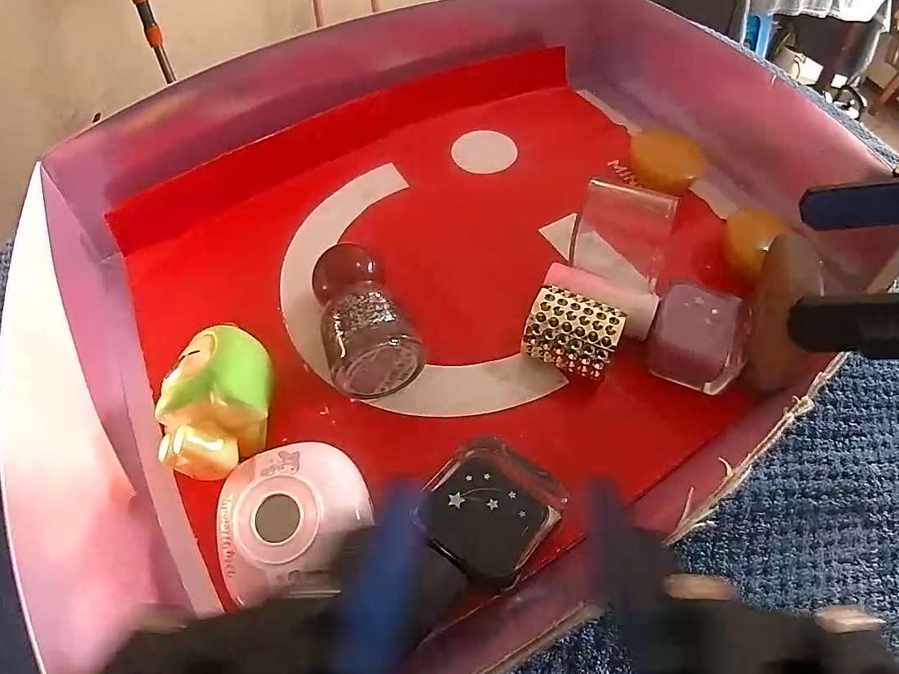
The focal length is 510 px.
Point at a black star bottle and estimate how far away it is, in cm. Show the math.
Location: (490, 521)
Edges: (432, 477), (539, 546)
Size in pixels = √((539 − 432)² + (546 − 477)²) = 127 px
True size ≈ 3.3 cm
Depth = focal length × true size / size in pixels = 510 × 3.3 / 127 = 13.3 cm
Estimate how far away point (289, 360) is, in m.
0.172
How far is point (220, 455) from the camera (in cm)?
13.0
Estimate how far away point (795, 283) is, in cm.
14.6
